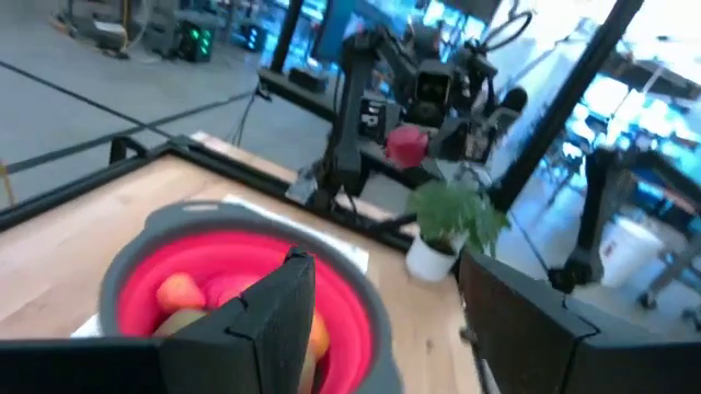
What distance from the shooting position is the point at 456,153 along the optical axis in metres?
0.456

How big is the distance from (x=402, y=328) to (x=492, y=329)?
0.566m

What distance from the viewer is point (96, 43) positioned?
401.5 centimetres

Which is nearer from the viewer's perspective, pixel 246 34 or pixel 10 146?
pixel 10 146

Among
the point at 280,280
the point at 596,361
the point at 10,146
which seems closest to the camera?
the point at 596,361

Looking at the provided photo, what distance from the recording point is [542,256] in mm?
3482

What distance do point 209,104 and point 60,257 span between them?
364.7 cm

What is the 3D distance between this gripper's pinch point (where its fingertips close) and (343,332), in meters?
0.217

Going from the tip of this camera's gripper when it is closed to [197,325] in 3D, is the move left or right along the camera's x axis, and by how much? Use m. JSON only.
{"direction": "left", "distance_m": 0.038}

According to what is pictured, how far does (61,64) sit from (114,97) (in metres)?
0.714

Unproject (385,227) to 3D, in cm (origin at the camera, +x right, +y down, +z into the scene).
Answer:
(7.4, 6.2, 82.9)

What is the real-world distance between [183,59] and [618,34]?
5.353 meters

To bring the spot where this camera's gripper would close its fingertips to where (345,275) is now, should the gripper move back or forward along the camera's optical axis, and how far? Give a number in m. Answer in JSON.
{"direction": "forward", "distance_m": 0.220}

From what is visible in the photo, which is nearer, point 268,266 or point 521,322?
point 521,322

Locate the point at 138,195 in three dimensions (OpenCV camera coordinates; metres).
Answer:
(-0.395, -0.009, 0.648)

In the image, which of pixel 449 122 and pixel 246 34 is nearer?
pixel 449 122

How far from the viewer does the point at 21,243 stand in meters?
0.466

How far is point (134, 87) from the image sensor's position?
134.25 inches

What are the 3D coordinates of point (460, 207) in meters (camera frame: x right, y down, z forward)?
(0.198, 0.013, 0.652)

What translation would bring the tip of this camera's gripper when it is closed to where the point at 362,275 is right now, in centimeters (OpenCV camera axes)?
(-0.2, 5.0, 21.6)

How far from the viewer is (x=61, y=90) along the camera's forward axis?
279.0 cm

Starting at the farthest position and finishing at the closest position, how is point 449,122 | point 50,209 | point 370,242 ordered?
point 370,242
point 50,209
point 449,122

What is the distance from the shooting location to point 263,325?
0.209 ft

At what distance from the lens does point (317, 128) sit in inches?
174.48

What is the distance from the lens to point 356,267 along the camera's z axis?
332 millimetres

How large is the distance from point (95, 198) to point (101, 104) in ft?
9.353

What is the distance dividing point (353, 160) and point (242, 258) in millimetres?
479
